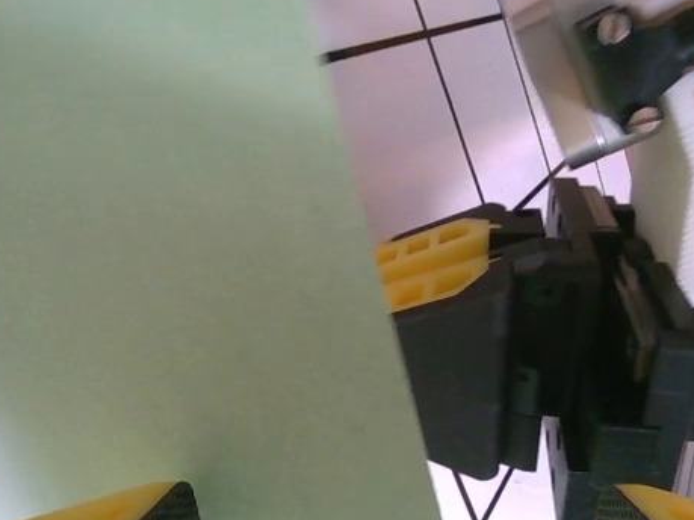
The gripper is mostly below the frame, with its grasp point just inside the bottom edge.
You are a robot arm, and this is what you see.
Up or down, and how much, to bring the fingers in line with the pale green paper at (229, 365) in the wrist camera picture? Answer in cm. 2.1 centimeters up
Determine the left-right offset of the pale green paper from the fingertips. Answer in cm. 2.6 centimeters to the left
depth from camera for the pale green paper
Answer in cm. 9.2 centimeters
